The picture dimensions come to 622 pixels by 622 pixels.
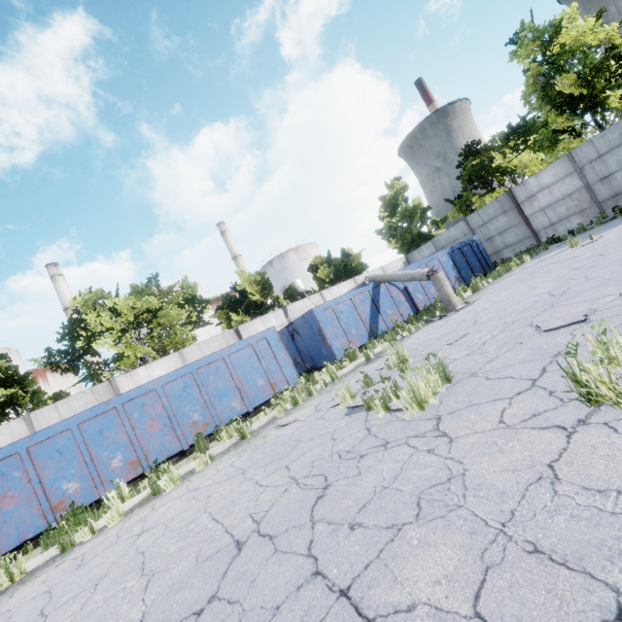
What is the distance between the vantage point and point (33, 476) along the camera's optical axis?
6977 mm

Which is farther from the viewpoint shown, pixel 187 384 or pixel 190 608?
pixel 187 384

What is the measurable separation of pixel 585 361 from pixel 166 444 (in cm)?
892

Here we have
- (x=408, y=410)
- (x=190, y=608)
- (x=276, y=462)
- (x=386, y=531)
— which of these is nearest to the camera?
(x=386, y=531)

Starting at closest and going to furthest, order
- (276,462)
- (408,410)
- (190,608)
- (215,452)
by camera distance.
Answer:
1. (190,608)
2. (408,410)
3. (276,462)
4. (215,452)

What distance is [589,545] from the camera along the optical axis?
1.43 m

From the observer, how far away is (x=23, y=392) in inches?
651

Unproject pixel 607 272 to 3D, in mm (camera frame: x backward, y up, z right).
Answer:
(-5812, 717, 5549)

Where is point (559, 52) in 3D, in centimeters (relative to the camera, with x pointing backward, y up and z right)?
(-1616, 1340, 1290)

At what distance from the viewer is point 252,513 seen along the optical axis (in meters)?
3.39

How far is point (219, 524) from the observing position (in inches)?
139

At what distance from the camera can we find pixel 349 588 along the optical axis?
184 cm

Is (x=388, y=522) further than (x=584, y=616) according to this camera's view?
Yes

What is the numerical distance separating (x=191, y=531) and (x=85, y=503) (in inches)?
218

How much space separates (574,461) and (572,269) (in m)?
7.68

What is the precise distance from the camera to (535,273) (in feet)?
32.3

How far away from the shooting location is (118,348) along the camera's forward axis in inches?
665

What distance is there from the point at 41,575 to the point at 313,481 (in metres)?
4.98

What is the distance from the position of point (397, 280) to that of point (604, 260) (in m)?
5.98

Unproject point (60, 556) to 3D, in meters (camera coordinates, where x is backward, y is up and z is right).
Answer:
(-5.32, -4.20, -4.28)

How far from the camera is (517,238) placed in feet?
59.5

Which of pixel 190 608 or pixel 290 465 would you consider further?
pixel 290 465

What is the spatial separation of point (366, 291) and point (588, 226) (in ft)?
38.2
